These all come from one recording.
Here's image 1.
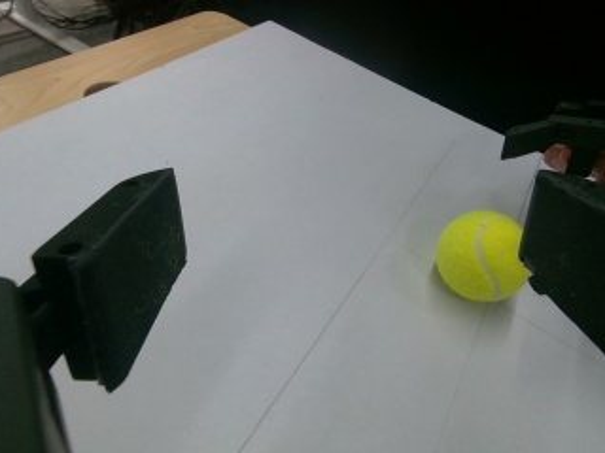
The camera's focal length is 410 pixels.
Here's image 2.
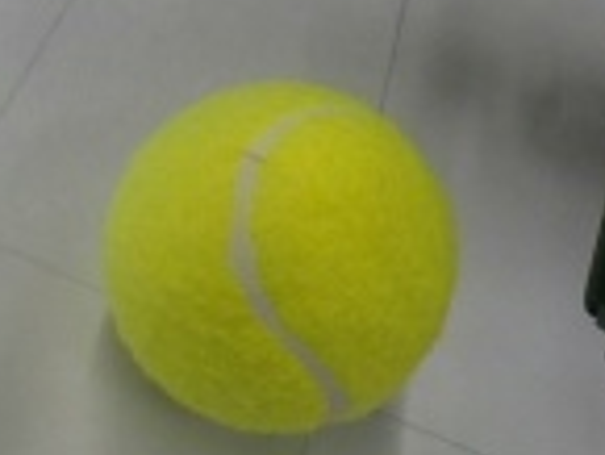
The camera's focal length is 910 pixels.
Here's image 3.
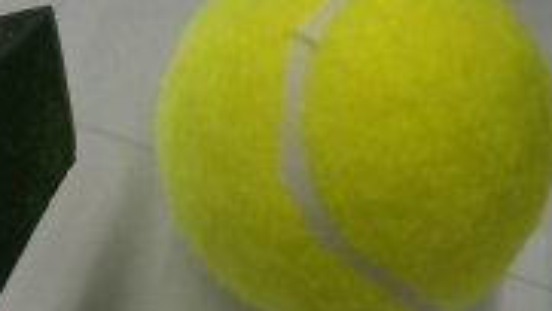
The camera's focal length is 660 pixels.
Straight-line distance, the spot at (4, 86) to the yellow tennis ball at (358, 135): 0.042 m.
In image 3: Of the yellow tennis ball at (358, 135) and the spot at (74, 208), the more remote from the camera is the spot at (74, 208).
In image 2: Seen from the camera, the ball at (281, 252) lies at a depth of 0.146 m.
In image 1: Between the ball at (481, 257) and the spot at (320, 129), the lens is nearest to the ball at (481, 257).
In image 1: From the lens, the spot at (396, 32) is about 1.085 m away.
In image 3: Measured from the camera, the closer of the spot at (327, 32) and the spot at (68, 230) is the spot at (327, 32).
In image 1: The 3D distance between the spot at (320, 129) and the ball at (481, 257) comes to 0.220 m.
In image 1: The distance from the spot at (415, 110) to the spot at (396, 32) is 0.720 m.
